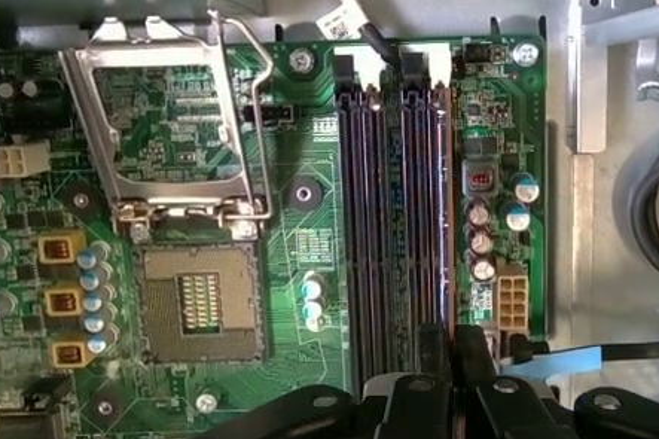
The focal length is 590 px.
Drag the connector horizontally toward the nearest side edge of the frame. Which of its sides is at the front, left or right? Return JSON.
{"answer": "right"}
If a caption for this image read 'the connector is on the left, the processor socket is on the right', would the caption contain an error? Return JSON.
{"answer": "yes"}
